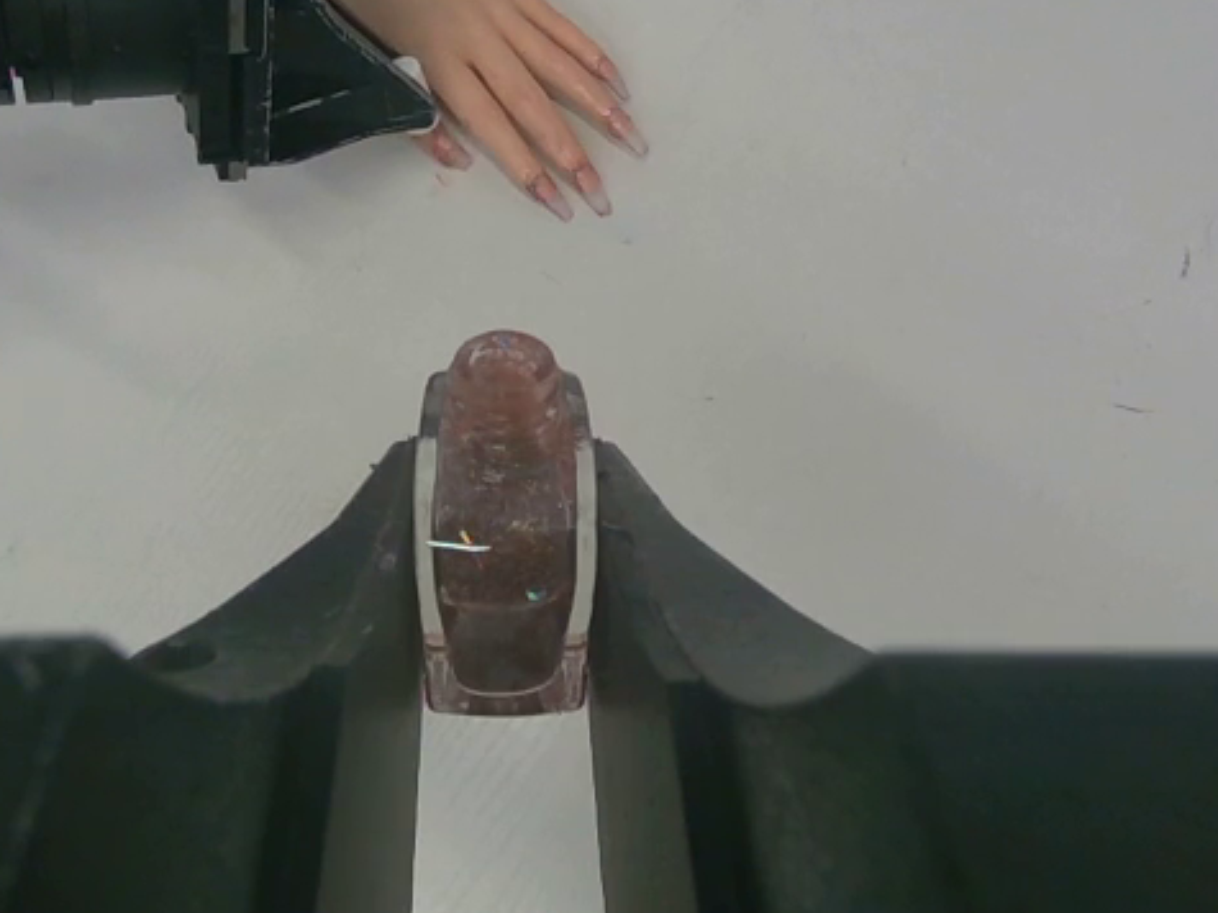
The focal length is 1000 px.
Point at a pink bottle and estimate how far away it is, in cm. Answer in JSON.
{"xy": [506, 580], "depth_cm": 11.1}
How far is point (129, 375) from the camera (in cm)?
43.2
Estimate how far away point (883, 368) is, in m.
0.394
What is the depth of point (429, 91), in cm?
45.2
